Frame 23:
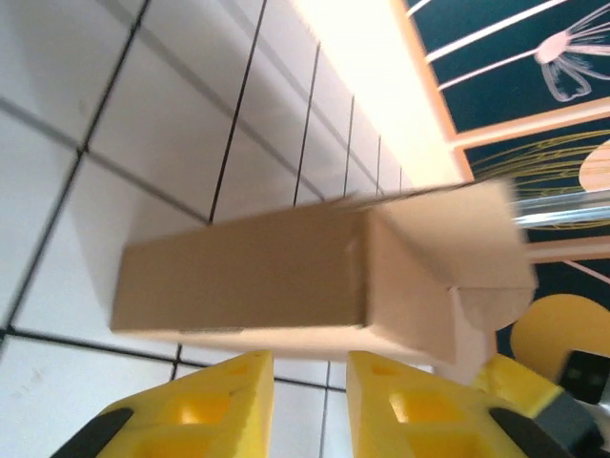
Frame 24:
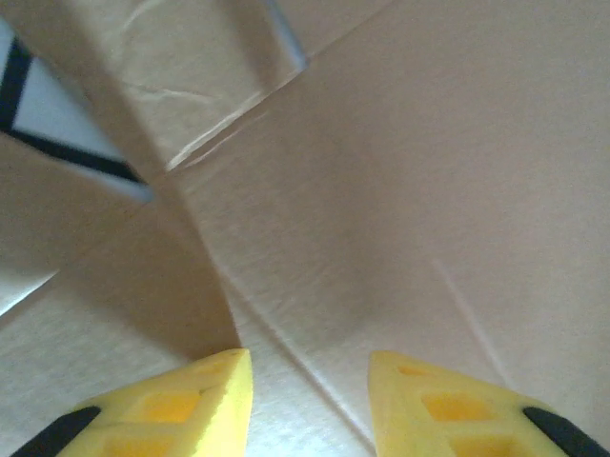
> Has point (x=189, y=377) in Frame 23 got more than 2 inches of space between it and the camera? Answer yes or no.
yes
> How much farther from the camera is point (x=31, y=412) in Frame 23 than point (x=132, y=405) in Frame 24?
4.3 inches
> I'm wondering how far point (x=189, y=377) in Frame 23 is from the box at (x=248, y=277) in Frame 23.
3.5 inches
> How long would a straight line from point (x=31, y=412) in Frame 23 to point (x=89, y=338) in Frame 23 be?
1.6 inches
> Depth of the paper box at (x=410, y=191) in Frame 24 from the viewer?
4.3 inches
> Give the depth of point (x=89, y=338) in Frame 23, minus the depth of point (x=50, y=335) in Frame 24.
4.6 inches
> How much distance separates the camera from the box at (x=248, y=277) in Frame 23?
6.5 inches
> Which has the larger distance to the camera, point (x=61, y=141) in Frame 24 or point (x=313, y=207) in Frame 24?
point (x=313, y=207) in Frame 24
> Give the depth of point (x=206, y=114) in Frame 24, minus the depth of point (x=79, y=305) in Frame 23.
-4.4 inches
